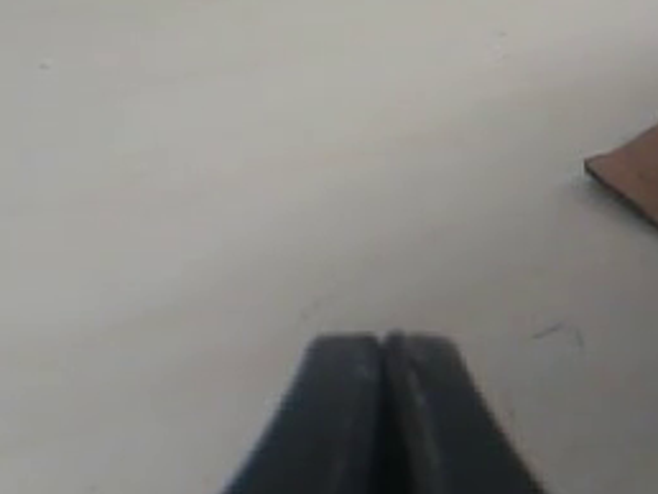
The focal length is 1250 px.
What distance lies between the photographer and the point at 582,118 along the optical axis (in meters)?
0.426

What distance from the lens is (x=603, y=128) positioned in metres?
0.420

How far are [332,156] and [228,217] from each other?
0.142 feet

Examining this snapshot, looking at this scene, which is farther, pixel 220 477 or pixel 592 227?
pixel 592 227

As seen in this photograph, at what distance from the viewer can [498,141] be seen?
1.399ft

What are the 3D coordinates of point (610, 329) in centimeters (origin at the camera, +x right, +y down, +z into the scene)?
(7.9, 2.3, 35.4)

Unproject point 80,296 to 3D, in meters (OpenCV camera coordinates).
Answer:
(-0.080, 0.015, 0.415)

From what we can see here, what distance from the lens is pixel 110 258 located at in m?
0.425

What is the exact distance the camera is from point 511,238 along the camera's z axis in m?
0.391

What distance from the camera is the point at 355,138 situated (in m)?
0.445

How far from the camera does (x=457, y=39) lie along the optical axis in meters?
0.477

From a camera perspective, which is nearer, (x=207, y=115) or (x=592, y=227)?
(x=592, y=227)

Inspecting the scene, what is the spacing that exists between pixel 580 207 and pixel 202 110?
15.9 centimetres

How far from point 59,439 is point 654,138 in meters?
0.205

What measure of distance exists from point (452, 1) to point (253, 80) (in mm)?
88

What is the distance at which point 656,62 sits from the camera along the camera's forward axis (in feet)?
1.443

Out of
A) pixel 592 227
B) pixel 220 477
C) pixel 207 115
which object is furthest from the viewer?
pixel 207 115

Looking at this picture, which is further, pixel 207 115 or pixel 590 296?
pixel 207 115

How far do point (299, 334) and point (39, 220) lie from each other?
12.1 centimetres

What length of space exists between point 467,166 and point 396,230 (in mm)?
36

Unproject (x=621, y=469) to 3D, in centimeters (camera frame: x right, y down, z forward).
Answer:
(7.3, 5.5, 32.1)

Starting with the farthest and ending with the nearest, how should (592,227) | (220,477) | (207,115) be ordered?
(207,115)
(592,227)
(220,477)

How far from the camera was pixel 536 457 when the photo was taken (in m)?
0.329
